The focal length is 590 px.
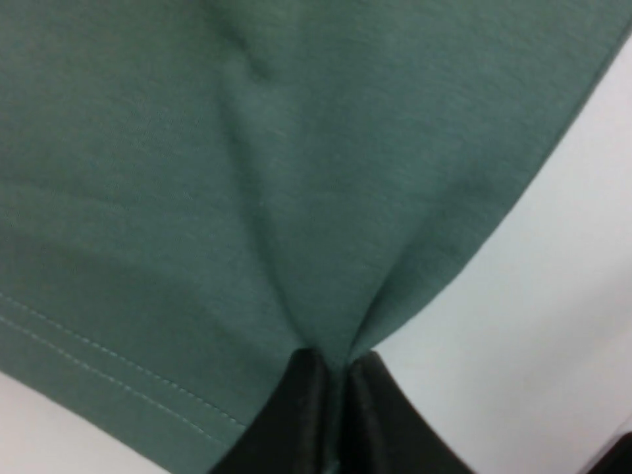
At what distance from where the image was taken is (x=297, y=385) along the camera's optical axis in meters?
0.10

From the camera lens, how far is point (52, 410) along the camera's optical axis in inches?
7.18

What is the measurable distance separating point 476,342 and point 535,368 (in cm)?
2.1

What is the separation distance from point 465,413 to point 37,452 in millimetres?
135

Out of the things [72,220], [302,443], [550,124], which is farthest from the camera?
[72,220]

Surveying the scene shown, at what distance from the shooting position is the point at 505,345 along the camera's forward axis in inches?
6.61

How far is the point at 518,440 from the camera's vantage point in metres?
0.18

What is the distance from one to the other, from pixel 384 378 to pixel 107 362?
100mm

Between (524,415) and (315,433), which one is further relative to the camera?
(524,415)

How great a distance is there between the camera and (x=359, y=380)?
0.10m

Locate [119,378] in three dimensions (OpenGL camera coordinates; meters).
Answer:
(-0.057, -0.041, -0.172)

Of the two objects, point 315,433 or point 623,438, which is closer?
point 315,433

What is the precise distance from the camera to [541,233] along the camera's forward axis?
15.1 centimetres

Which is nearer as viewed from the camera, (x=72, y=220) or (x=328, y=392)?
(x=328, y=392)

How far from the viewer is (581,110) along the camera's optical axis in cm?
13.6

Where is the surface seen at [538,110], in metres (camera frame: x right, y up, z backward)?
(0.051, 0.029, -0.136)

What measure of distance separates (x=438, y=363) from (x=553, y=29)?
93mm

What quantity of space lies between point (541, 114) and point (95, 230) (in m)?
0.12

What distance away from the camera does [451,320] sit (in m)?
0.16

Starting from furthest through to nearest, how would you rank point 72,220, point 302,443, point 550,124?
point 72,220
point 550,124
point 302,443

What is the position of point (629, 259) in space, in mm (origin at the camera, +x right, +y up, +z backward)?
(81, -6, -155)

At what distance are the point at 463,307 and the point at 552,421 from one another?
0.05 meters

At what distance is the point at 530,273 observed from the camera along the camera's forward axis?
0.16 m
